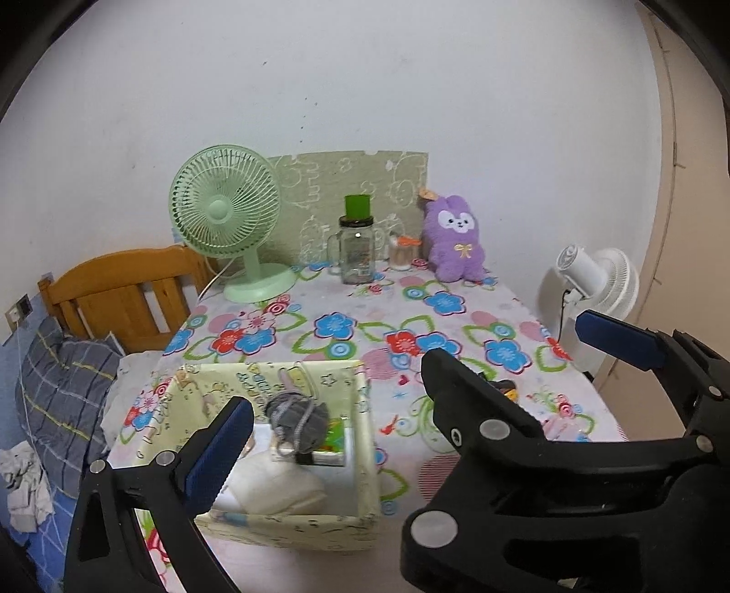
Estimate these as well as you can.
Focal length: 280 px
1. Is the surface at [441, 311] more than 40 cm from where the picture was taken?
Yes.
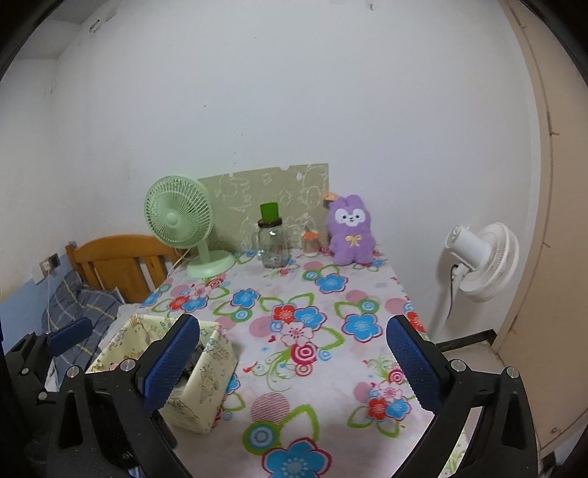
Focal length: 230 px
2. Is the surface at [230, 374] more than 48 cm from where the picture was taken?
No.
